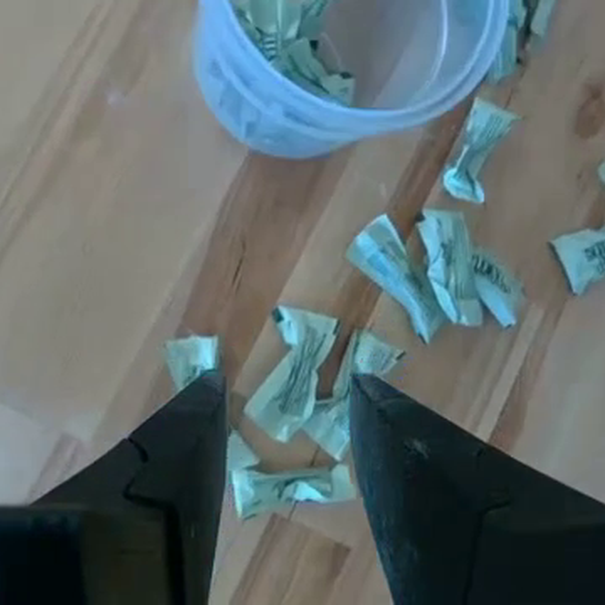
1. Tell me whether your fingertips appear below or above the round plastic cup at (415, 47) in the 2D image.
Below.
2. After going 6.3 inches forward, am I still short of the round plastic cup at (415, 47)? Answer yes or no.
Yes.
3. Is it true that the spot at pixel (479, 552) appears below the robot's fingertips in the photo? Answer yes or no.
Yes.
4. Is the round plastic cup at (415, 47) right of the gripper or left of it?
Right.
